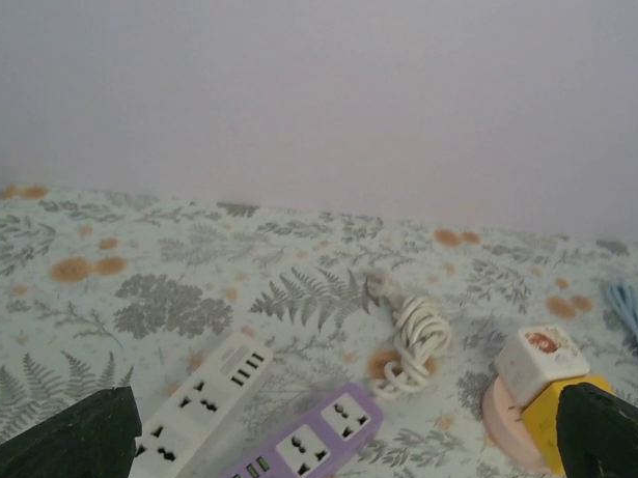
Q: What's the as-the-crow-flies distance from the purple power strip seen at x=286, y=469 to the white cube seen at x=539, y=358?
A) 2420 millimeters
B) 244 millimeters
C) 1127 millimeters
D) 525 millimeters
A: B) 244 millimeters
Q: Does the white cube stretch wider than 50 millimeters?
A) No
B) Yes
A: B) Yes
